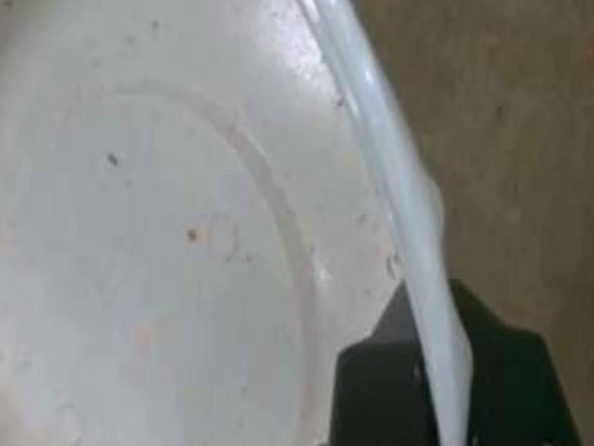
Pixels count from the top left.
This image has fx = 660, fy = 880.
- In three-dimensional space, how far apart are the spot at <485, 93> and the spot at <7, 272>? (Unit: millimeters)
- 552 millimeters or so.
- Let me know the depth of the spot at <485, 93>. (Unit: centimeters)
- Estimated at 67.1 centimeters.
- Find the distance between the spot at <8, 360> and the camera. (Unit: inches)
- 8.5 inches.
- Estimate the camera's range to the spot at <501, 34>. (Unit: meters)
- It's 0.658 meters away.
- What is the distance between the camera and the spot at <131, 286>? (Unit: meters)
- Roughly 0.198 meters.
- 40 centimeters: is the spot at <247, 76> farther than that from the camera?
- No.
